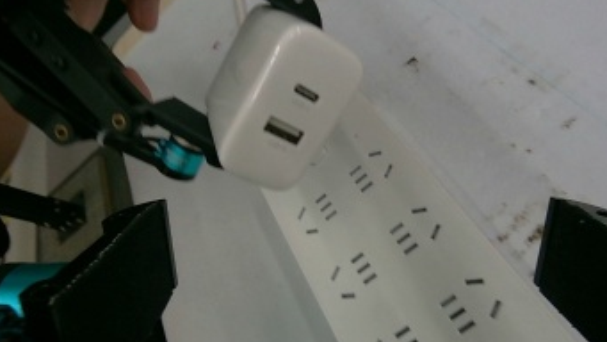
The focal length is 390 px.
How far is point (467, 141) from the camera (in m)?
0.221
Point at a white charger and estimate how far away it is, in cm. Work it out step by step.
Location: (285, 84)
Edge pixels: (240, 175), (314, 26)
Span in pixels = √((314 - 240)² + (175 - 26)²) = 166 px
Actual span ≈ 4.7 cm
Depth = focal length × actual span / span in pixels = 390 × 4.7 / 166 = 11.0 cm
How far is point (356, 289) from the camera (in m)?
0.194
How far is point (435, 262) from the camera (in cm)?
17.9
